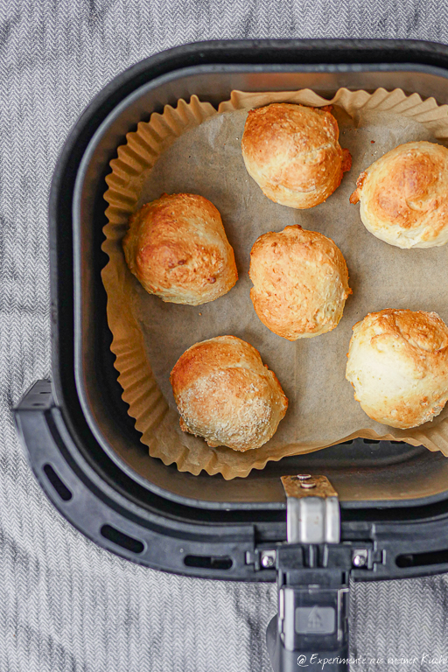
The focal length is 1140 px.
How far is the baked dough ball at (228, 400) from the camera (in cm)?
58.8
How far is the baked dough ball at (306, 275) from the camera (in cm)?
58.8
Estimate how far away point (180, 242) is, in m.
0.583
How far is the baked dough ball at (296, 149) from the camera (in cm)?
57.7
